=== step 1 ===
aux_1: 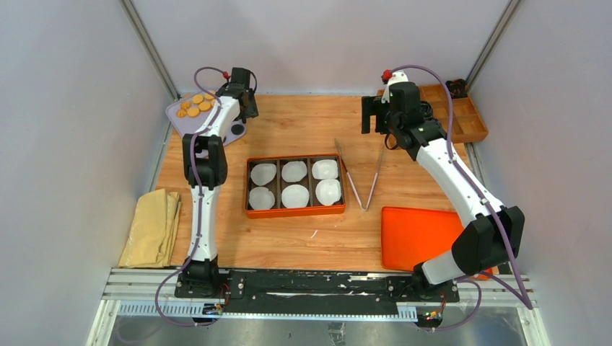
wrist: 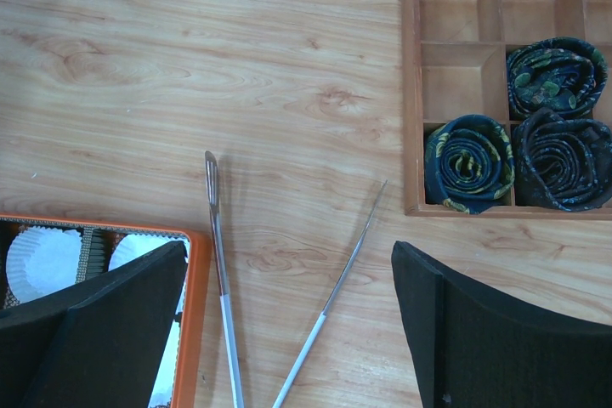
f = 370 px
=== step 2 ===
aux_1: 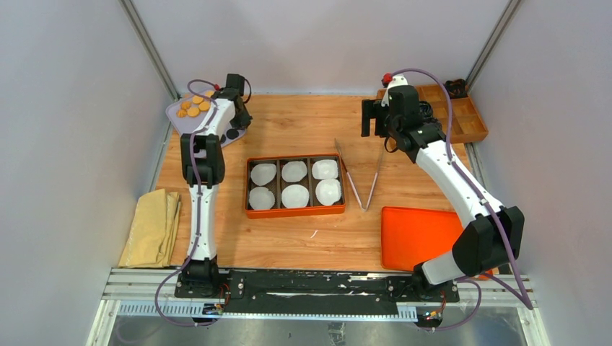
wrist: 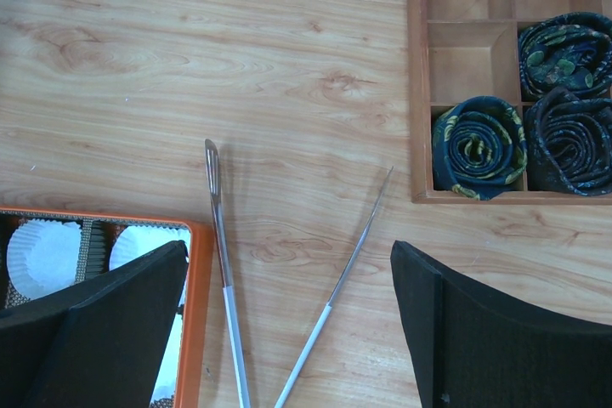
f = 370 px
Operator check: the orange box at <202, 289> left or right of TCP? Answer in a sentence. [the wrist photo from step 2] Pretty sure it's left.
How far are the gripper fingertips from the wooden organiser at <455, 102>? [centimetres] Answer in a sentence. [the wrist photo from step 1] The wooden organiser at <455, 102> is 33.4 cm away.
